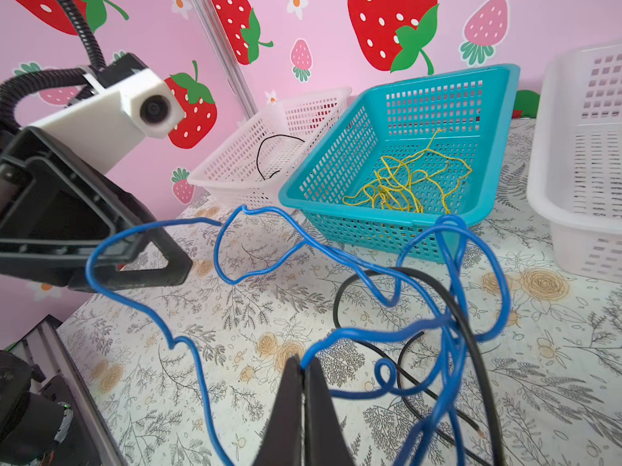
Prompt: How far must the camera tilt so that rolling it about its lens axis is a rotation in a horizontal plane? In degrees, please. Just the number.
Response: 50

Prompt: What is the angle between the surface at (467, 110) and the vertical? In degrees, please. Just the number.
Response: 10

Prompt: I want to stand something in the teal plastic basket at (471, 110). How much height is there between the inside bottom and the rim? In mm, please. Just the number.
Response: 100

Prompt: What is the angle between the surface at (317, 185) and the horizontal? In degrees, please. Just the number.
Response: 77

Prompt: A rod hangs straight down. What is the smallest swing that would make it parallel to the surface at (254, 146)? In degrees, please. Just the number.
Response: 11

